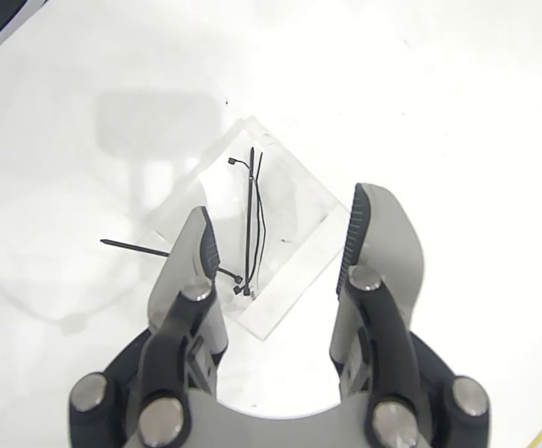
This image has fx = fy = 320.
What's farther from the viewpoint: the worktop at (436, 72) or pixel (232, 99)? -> the worktop at (436, 72)
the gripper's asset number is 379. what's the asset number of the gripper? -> it's 379
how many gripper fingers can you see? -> there are two gripper fingers.
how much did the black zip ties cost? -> i can't tell the price from a photo.
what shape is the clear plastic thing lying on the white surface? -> roughly rectangular
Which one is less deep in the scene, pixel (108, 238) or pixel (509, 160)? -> pixel (108, 238)
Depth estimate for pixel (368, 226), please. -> 10.3cm
